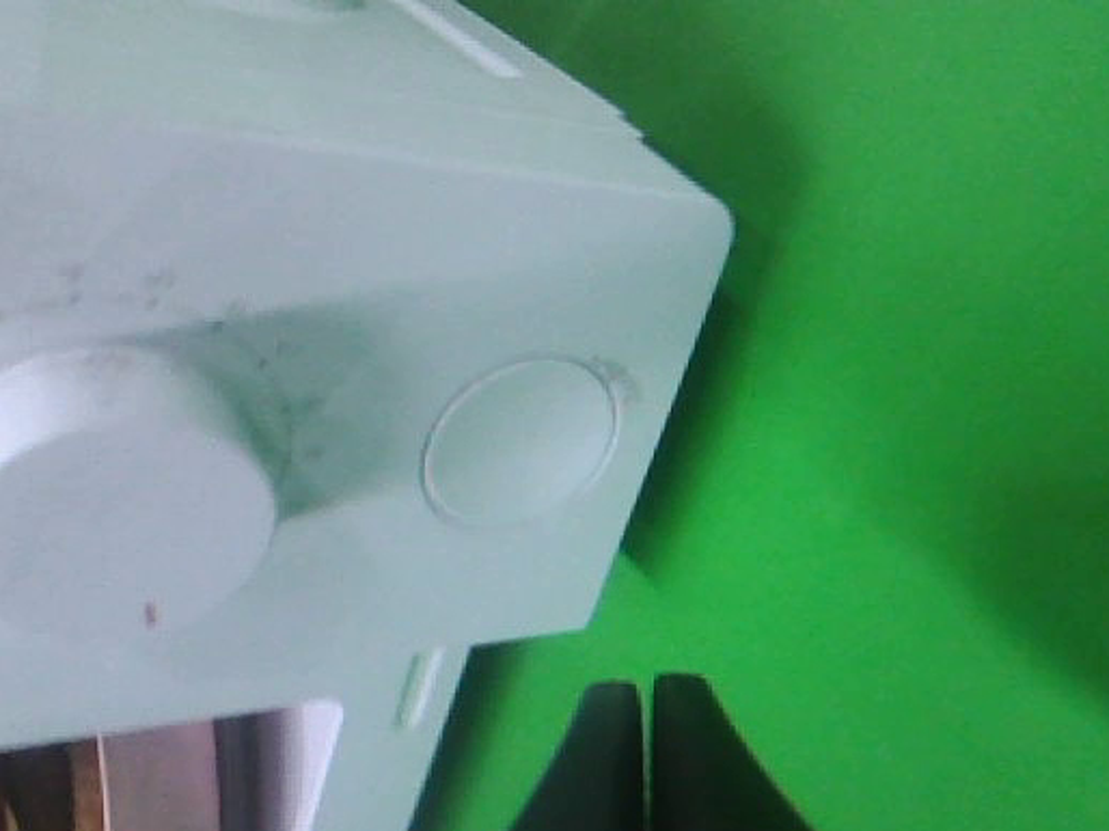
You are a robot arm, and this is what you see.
(1) Suppose someone rolled the round button near (523, 439) directly at the knob. Would it head toward the right or left of the photo?
Solution: left
(2) A lid slides in horizontally and hides the knob only after hiding the round button near (523, 439). From which side of the image does it enter: left or right?
Solution: right
